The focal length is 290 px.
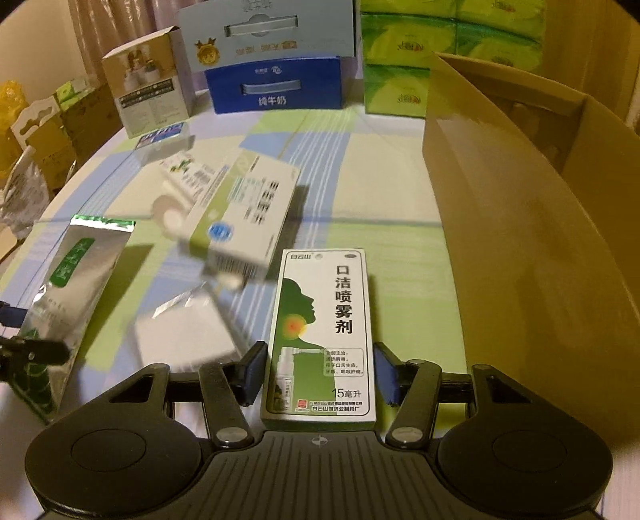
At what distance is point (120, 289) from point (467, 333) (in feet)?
0.941

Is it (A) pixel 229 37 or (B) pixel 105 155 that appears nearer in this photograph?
(A) pixel 229 37

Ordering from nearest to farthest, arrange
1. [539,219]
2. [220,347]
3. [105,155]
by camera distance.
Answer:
[539,219] → [220,347] → [105,155]

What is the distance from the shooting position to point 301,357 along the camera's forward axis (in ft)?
0.406

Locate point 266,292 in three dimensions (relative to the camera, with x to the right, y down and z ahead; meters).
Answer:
(-0.039, 0.012, 0.222)

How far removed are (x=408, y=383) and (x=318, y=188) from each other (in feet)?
0.781

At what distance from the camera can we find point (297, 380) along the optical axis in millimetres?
116

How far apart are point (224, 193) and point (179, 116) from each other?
0.374 m

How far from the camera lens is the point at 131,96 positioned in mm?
392

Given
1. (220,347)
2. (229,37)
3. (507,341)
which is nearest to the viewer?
(507,341)

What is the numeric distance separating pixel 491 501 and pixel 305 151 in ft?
1.201

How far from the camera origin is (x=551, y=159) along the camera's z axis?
0.281 m

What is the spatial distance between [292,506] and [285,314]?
102 mm

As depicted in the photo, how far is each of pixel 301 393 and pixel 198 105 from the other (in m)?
0.612

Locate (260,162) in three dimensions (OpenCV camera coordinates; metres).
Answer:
(-0.054, -0.106, 0.262)

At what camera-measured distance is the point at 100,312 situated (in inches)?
8.56

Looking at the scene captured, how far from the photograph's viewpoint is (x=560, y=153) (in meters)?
0.269

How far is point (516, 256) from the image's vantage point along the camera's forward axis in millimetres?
111

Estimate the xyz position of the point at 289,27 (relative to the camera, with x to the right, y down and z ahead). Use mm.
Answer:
(-41, -362, 321)

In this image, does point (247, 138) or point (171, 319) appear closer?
point (171, 319)

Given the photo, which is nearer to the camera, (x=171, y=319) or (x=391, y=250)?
(x=171, y=319)

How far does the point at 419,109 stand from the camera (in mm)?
379

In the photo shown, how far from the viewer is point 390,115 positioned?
1.319ft
